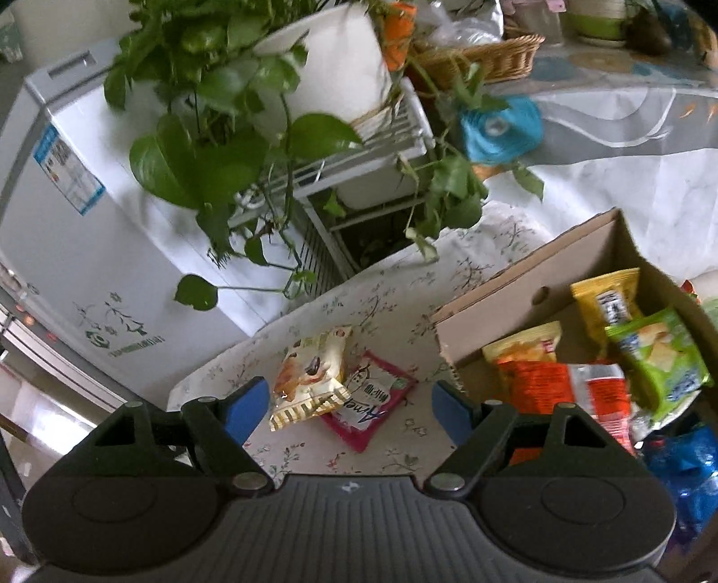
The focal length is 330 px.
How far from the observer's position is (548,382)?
0.17 m

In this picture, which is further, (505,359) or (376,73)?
(376,73)

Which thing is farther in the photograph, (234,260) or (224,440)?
(234,260)

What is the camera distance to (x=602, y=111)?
26.1 centimetres

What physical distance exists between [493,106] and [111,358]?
2.549ft

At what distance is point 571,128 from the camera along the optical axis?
11.51 inches

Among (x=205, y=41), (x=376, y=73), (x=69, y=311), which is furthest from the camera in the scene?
(x=69, y=311)

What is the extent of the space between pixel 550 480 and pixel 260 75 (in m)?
0.27

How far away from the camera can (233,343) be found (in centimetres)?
46.0

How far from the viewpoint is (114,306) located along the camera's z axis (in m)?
0.41

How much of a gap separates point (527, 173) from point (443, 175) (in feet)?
0.51

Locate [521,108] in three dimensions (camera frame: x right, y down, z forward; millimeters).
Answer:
(194, -223, 290)

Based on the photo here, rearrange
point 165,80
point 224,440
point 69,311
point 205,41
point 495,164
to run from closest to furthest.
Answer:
point 224,440 < point 205,41 < point 165,80 < point 495,164 < point 69,311

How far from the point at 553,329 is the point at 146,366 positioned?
656 millimetres

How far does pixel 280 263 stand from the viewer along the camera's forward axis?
556 millimetres

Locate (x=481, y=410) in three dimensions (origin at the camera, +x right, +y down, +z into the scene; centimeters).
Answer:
(4.1, 3.2, 9.3)

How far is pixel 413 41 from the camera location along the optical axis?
333mm

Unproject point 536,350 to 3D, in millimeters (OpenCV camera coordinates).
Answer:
(140, 32, 219)

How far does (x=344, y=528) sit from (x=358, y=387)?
0.27 metres

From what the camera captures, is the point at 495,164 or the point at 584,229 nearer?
the point at 584,229

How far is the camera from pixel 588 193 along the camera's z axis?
1.176 feet

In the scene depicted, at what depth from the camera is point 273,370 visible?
0.40m

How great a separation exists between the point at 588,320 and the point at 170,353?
1.866ft
